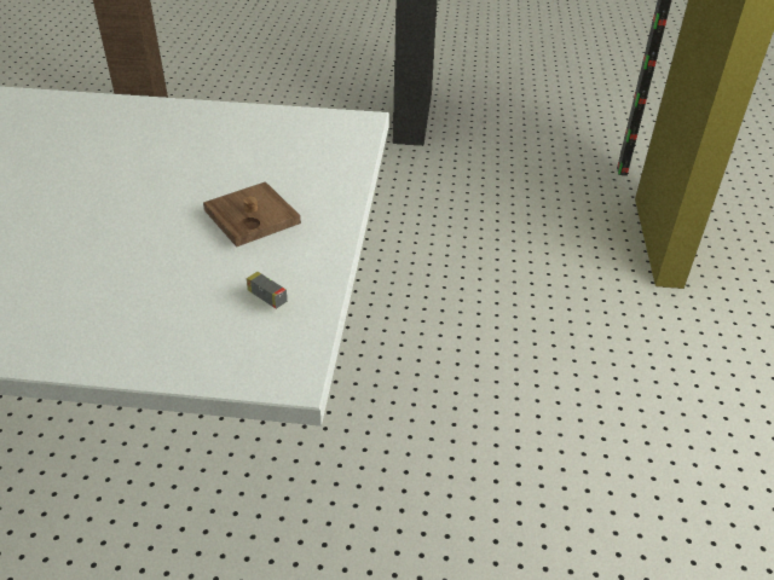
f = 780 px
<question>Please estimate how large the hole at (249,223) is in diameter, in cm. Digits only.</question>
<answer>3.0</answer>
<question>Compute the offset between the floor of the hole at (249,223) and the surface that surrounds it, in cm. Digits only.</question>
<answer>0.8</answer>
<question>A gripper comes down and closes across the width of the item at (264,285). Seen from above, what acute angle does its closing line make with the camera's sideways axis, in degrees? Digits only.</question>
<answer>50</answer>
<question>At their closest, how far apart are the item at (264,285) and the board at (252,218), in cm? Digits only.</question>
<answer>8.5</answer>
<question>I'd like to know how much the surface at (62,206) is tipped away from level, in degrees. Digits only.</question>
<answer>0</answer>
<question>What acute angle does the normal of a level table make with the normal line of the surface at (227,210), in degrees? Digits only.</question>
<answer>0</answer>
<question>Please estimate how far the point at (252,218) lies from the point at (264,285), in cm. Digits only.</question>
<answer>15.8</answer>
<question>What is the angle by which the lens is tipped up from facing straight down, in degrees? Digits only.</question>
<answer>49</answer>
